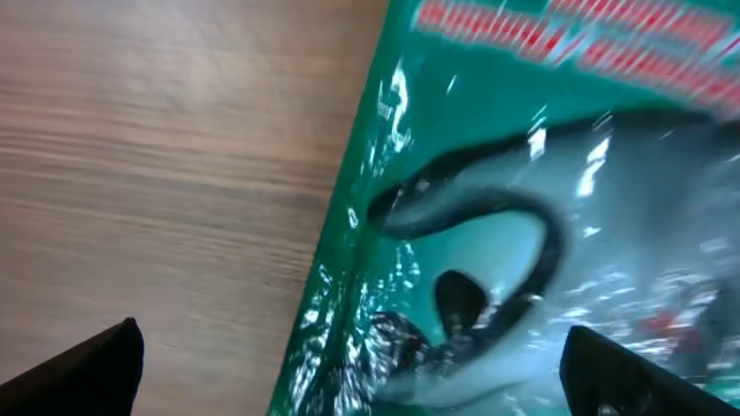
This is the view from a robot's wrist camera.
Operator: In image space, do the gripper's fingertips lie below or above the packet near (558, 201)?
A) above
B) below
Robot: B) below
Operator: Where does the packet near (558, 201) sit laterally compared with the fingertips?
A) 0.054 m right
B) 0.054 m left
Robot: A) 0.054 m right
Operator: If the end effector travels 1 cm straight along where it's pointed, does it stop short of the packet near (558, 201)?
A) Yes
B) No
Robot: A) Yes
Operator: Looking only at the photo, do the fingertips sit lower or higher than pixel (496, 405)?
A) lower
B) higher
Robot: B) higher
